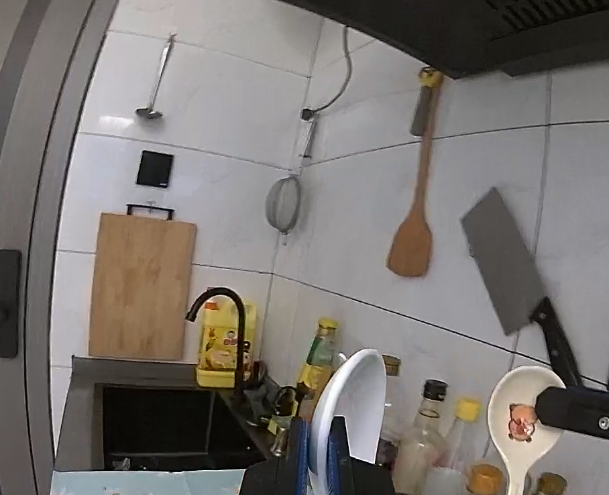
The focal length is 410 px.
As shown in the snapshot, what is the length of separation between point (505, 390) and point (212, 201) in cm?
99.6

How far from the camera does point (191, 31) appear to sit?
3.353 feet

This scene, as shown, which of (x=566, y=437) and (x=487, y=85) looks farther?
(x=487, y=85)

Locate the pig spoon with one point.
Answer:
(520, 436)

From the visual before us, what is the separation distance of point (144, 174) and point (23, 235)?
35.3 centimetres

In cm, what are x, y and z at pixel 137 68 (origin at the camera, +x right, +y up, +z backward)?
(-43.6, 49.4, -97.0)

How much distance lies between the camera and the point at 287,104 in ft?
3.793

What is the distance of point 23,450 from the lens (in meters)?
0.874

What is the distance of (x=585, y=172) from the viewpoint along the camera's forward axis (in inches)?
15.87

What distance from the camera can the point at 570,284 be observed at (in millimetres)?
401

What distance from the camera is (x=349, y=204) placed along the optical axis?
86.7 centimetres

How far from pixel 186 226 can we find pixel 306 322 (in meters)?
0.397

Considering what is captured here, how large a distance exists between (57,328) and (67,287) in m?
0.110

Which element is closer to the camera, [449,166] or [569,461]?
[569,461]

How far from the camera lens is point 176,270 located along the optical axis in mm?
1037

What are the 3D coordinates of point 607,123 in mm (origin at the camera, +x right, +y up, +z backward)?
(348, 167, -379)

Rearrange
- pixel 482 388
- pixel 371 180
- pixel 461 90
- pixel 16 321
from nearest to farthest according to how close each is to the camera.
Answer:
1. pixel 482 388
2. pixel 461 90
3. pixel 371 180
4. pixel 16 321

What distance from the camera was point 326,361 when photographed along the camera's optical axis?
720mm

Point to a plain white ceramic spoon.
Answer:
[352, 409]
